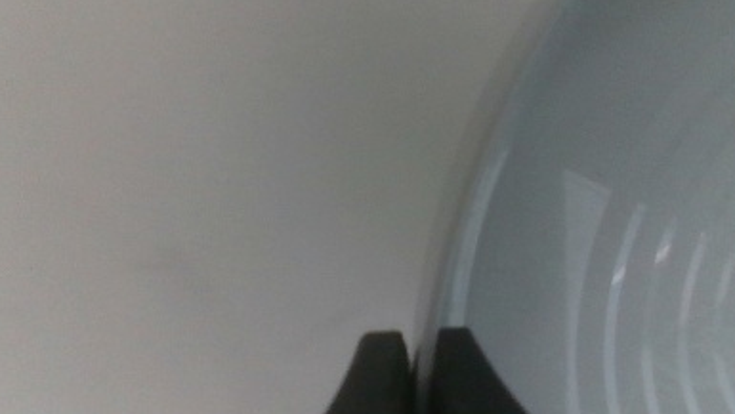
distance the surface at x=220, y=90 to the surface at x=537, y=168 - 10 cm
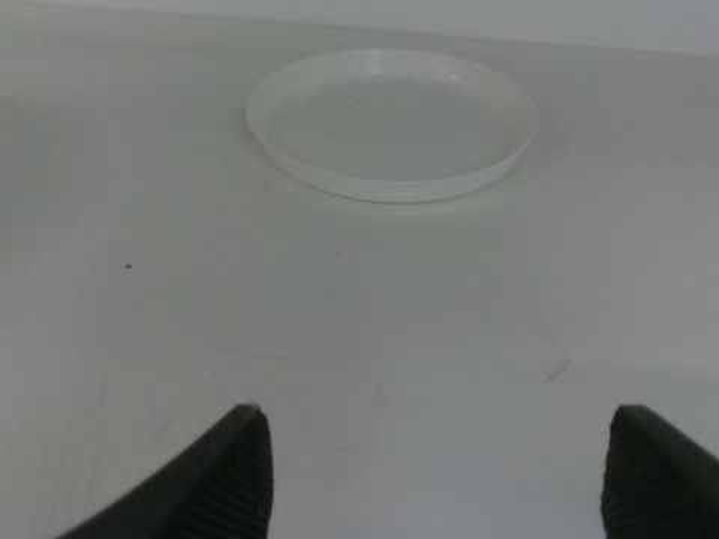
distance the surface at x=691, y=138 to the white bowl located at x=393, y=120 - 21 cm
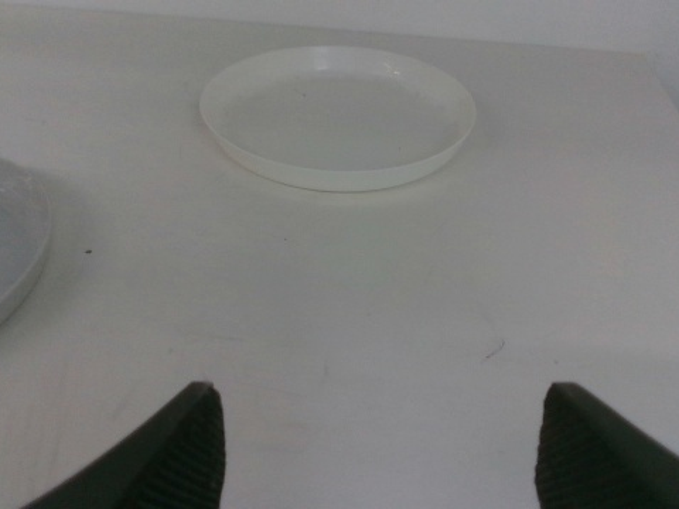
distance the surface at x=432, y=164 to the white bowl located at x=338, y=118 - 9 cm
